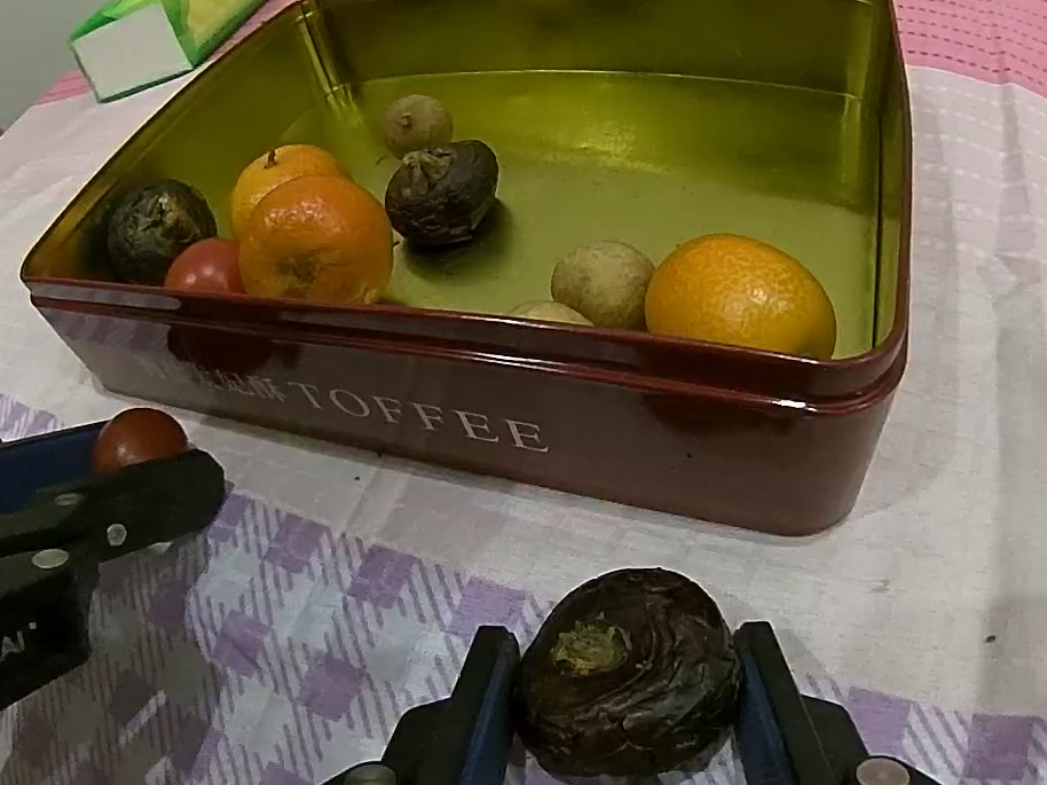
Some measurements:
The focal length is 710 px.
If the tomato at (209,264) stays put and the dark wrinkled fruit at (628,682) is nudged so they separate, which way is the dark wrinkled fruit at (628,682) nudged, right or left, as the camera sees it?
Right
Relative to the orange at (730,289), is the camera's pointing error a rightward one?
No
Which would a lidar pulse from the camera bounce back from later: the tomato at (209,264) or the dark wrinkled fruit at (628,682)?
The tomato
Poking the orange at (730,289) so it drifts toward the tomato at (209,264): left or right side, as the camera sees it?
Right
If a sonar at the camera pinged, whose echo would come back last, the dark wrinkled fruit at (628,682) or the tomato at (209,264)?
The tomato
